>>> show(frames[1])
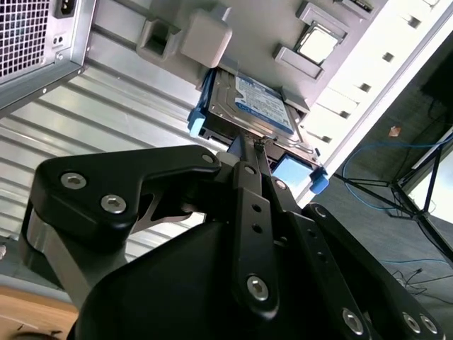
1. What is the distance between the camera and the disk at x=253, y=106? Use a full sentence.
The distance between the lens and the disk at x=253, y=106 is 9.7 inches.
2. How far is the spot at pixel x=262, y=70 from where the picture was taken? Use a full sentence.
The spot at pixel x=262, y=70 appears at a camera distance of 12.7 inches.
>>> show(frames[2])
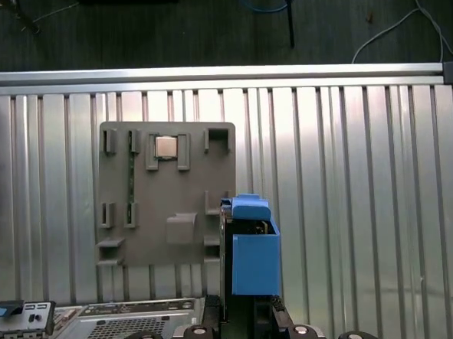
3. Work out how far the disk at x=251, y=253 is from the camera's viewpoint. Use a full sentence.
The camera sees the disk at x=251, y=253 at a depth of 4.9 inches.
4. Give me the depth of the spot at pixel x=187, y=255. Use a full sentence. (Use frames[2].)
The spot at pixel x=187, y=255 lies at roughly 18.0 inches from the camera.
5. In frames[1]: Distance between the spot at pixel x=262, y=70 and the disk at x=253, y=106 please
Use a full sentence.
Measured in 3D, the distance from the spot at pixel x=262, y=70 to the disk at x=253, y=106 is 3.9 inches.
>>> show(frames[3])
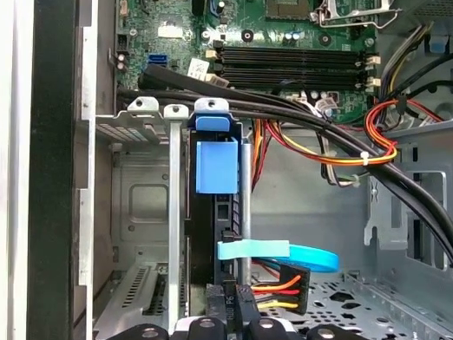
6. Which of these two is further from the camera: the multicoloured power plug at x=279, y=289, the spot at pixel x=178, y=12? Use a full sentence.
Between the multicoloured power plug at x=279, y=289 and the spot at pixel x=178, y=12, the one lying at greater depth is the spot at pixel x=178, y=12.
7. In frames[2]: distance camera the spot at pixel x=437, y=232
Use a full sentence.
The distance between the lens and the spot at pixel x=437, y=232 is 19.2 inches.
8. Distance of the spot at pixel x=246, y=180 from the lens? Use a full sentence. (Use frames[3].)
The z-distance from the camera to the spot at pixel x=246, y=180 is 7.3 inches.
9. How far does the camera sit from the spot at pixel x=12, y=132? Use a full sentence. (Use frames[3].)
The spot at pixel x=12, y=132 has a depth from the camera of 12.2 inches.
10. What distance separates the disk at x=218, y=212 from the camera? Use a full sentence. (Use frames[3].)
From where the picture was taken, the disk at x=218, y=212 is about 7.0 inches away.
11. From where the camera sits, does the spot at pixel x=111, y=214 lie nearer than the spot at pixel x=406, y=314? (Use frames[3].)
No
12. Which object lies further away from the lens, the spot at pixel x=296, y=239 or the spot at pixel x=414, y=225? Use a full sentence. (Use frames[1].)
Seen from the camera, of the spot at pixel x=296, y=239 and the spot at pixel x=414, y=225 the further one is the spot at pixel x=414, y=225.
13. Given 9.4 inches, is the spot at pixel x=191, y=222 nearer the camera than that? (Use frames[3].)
Yes
